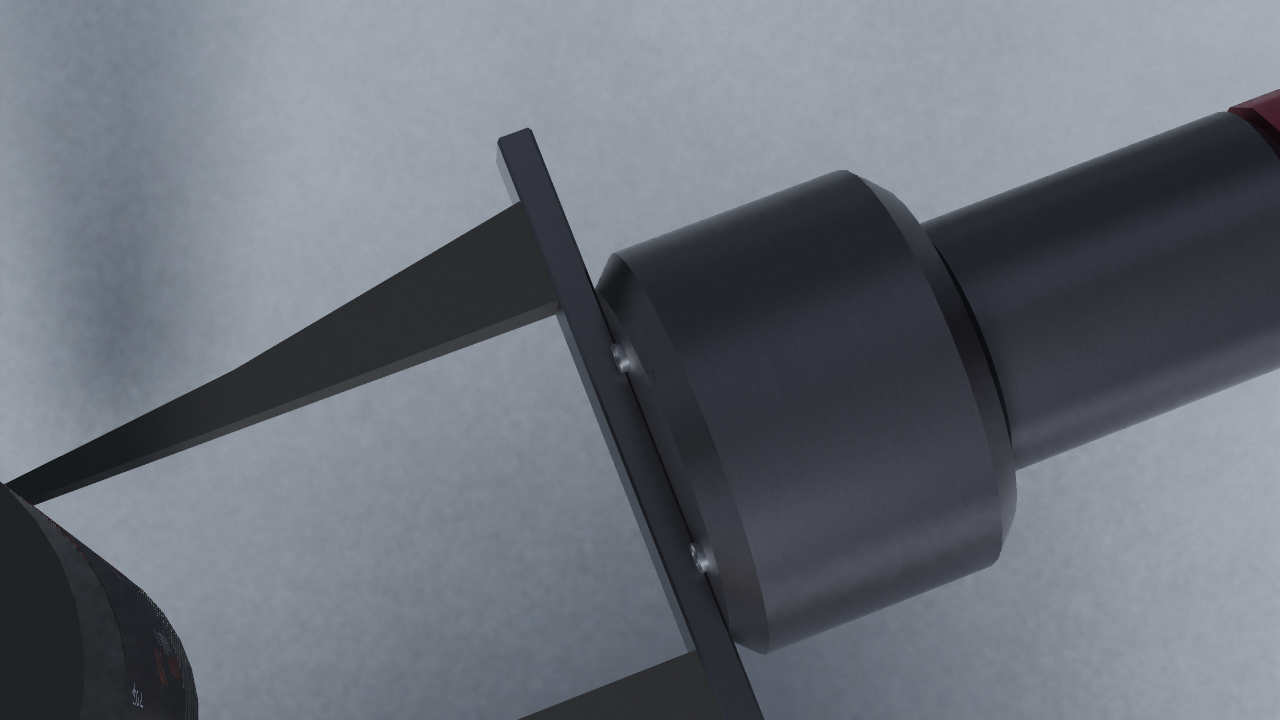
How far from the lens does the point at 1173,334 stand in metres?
0.42

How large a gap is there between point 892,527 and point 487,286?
0.251ft

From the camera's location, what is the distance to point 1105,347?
41.8cm

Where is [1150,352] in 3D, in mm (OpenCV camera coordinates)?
(81, -1, 421)

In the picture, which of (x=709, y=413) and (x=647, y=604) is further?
(x=647, y=604)

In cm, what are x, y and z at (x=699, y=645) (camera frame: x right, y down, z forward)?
(0.9, 4.5, 41.8)

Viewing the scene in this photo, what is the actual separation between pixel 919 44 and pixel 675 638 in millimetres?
147

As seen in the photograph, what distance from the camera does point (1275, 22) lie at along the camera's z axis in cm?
61.1

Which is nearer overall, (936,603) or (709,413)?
(709,413)

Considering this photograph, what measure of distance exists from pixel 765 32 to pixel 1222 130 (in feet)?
0.64

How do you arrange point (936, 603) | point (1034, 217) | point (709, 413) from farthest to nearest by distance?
point (936, 603), point (1034, 217), point (709, 413)

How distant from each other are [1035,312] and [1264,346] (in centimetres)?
4.1

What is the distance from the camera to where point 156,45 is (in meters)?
0.61

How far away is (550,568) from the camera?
0.60m

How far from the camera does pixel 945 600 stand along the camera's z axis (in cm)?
59.8

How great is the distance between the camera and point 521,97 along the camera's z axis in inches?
23.98

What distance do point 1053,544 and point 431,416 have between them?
14.4 cm

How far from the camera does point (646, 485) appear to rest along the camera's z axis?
422mm

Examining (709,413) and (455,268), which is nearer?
(709,413)

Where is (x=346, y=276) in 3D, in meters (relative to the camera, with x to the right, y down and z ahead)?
(-0.067, -0.019, 0.605)

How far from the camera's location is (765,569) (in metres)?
0.40

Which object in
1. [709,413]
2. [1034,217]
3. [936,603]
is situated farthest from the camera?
[936,603]

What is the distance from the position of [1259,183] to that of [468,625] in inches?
9.41
